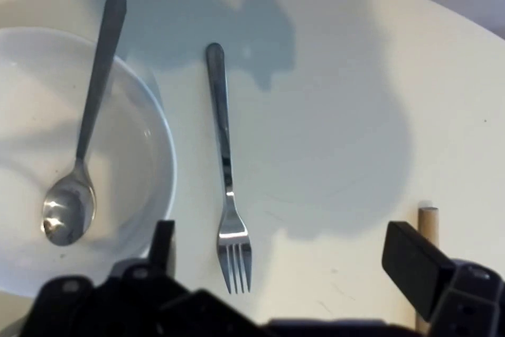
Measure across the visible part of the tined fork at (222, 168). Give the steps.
True size ~ 19.7 cm
Edges: (205, 48), (240, 292)
Apparent size = sqrt((240 - 205)**2 + (292 - 48)**2) = 246 px
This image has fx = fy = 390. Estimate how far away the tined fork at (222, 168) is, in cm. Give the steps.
Distance = focal length * true size / apparent size = 390 * 19.7 / 246 = 31.2 cm
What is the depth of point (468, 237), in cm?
32.3
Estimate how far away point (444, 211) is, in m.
0.319
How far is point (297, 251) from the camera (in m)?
0.322
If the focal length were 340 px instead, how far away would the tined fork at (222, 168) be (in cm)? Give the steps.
Distance = focal length * true size / apparent size = 340 * 19.7 / 246 = 27.2 cm
